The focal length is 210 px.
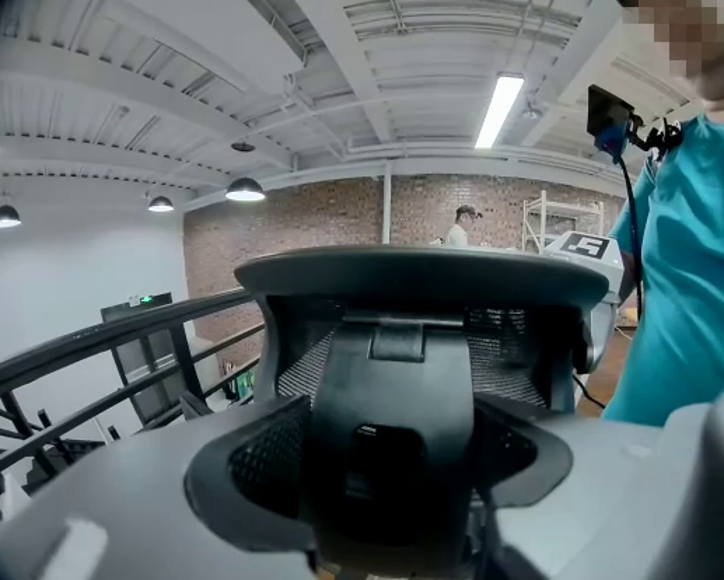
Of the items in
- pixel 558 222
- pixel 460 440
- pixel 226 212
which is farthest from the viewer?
pixel 226 212

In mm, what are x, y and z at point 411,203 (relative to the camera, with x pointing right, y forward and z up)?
(715, 2950, 1294)

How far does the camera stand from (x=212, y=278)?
362.0 centimetres

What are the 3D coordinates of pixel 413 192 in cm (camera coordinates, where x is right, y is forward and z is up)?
(75.5, 292.1, 146.8)

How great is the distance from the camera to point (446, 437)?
7.7 centimetres

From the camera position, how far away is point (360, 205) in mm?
3075

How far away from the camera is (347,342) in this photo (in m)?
0.11

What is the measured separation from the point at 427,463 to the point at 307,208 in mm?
3538

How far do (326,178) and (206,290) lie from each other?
121.17 inches

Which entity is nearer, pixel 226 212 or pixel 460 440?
pixel 460 440

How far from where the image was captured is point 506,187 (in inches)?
102.06

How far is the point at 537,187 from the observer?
2.44 m

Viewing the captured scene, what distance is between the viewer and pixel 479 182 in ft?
8.83

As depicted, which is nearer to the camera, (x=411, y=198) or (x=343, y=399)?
(x=343, y=399)

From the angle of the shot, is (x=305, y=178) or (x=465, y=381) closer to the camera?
(x=465, y=381)

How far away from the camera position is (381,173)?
2.95m

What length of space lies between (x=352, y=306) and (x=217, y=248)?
439.4 centimetres

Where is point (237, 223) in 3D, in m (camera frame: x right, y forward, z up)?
(-2.211, 3.402, 1.154)

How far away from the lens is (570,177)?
2199 mm

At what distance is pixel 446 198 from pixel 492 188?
0.76m

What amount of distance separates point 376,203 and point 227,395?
3.91 meters

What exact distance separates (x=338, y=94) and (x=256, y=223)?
7.637 feet

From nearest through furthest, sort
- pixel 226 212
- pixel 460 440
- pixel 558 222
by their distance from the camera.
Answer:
pixel 460 440 → pixel 558 222 → pixel 226 212
